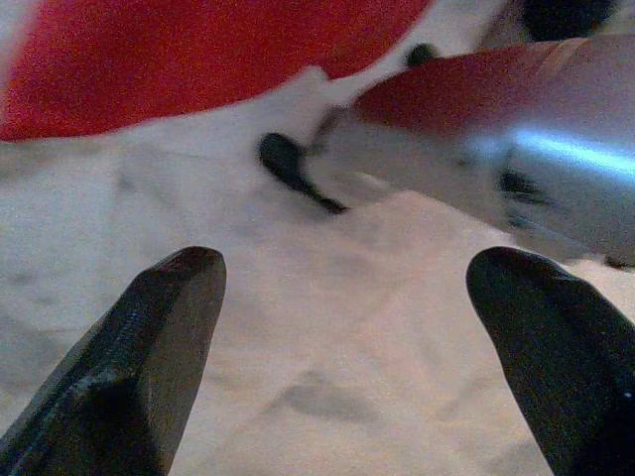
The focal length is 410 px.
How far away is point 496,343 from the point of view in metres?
0.093

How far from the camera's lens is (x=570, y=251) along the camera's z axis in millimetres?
170

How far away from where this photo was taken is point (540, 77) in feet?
0.544

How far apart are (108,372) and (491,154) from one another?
0.165 metres

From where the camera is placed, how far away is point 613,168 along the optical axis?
0.138 meters

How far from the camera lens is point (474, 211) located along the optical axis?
0.196 metres

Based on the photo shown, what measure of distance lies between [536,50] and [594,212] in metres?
0.079

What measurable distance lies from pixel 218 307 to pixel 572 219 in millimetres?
133

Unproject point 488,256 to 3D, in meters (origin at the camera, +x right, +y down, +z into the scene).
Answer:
(0.039, 0.004, 0.095)

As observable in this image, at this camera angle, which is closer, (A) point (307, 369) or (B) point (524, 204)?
(B) point (524, 204)

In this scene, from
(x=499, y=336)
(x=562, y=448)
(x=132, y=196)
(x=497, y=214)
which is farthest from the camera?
(x=132, y=196)

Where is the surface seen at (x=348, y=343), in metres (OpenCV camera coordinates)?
(0.048, 0.191, 0.730)

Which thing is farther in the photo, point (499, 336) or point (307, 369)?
point (307, 369)

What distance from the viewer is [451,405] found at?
0.815 metres

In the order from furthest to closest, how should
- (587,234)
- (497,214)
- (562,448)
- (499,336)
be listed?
(497,214) → (587,234) → (499,336) → (562,448)

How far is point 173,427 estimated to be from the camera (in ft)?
0.237

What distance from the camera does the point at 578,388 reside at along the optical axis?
6.3 centimetres

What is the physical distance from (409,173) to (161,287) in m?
0.175

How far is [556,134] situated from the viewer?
0.503 ft

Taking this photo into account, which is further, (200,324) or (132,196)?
(132,196)

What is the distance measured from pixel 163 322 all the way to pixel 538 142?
153 mm

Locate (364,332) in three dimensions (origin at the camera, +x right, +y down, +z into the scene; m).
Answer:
(0.077, 0.172, 0.735)

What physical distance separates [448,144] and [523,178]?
0.134ft
